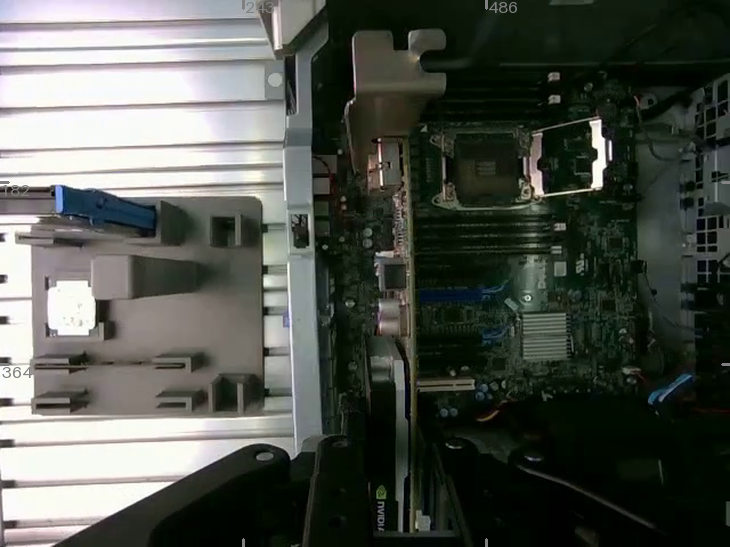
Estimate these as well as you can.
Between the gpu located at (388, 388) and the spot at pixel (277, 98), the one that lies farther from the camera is the spot at pixel (277, 98).
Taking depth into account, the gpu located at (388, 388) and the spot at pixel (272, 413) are 33 cm apart.
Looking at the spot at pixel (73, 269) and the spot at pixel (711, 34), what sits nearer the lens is the spot at pixel (711, 34).
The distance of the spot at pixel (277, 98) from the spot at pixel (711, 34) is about 37 cm.
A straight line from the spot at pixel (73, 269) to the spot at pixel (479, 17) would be 42 cm long.
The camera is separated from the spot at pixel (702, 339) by 37 cm.
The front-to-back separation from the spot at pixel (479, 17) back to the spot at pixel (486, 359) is 9 cm.
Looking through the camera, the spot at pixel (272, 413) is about 44 cm away.
